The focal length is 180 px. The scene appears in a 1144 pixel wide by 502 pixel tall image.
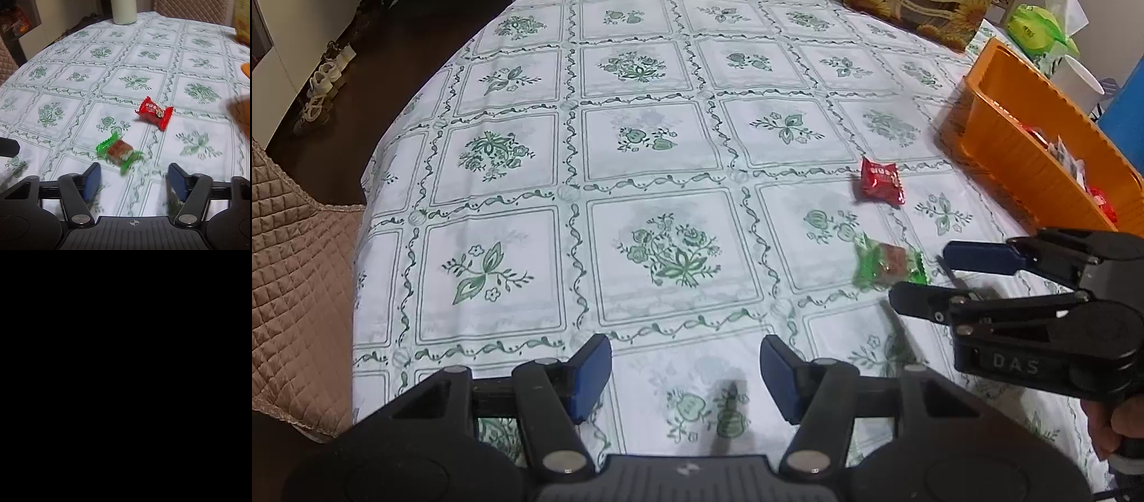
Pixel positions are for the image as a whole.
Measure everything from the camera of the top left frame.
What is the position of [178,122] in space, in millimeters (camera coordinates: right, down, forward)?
(64, -3, 212)

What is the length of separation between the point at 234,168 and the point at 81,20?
2960mm

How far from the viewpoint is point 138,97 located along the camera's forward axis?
9.66 inches

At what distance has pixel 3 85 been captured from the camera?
32.8cm

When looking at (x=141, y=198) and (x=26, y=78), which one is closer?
(x=141, y=198)

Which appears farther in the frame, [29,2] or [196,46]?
[29,2]

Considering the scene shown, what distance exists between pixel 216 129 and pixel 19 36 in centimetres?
217.2

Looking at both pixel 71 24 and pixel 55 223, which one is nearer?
pixel 55 223

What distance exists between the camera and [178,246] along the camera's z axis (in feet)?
0.14

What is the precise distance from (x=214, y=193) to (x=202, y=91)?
193 millimetres

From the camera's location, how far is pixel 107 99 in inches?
9.86

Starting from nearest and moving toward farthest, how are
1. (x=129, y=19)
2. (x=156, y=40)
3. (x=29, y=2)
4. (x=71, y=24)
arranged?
(x=156, y=40)
(x=129, y=19)
(x=29, y=2)
(x=71, y=24)

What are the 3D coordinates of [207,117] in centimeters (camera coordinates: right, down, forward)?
(10.3, -0.9, 21.0)

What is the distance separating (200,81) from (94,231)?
0.26 m

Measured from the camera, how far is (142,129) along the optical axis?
212 mm

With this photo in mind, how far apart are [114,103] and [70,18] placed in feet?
8.58

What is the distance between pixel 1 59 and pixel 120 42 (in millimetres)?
705

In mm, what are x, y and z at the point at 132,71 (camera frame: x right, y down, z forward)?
(11, -88, 290)

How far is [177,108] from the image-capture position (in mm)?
226

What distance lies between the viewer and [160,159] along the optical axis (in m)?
0.18

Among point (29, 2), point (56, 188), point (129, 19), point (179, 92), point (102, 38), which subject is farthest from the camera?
point (29, 2)

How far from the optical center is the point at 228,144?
182 millimetres

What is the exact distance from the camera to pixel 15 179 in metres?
0.18
